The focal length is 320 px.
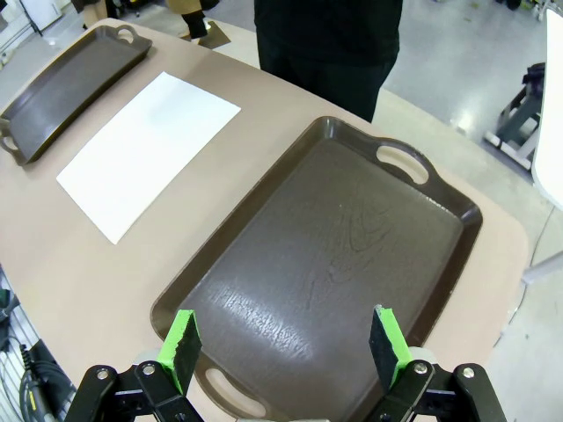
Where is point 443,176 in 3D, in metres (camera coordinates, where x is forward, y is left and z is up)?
(0.431, -0.241, 0.067)

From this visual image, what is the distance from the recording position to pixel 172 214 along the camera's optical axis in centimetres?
42.8

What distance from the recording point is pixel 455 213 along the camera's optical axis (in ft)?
1.340

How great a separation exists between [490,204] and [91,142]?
0.690 m

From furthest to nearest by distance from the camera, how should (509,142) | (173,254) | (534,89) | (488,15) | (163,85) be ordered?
(488,15) > (509,142) > (534,89) > (163,85) > (173,254)

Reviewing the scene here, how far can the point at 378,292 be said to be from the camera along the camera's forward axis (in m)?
0.373

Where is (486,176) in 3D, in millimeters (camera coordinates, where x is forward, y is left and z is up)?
(1509, -1141, 252)

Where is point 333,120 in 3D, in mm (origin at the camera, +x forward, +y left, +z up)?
(451, -76, 150)

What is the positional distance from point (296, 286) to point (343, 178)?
166 mm

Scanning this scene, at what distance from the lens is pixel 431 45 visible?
1976 mm

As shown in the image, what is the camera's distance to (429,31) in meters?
2.057

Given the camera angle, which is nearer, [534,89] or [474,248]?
[474,248]

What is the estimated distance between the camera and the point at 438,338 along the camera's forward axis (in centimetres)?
34.9

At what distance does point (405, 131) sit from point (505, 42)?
6.028ft

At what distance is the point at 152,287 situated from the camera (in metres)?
0.388

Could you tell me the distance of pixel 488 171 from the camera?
1521mm

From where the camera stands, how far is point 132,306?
37.9cm

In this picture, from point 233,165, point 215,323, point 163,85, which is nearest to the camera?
point 215,323

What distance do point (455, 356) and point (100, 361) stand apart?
46.6 cm

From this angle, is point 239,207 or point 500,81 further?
point 500,81

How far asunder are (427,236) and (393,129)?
141.5 centimetres

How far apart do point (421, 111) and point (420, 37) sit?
0.870 meters

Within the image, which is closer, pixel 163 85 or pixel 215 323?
pixel 215 323
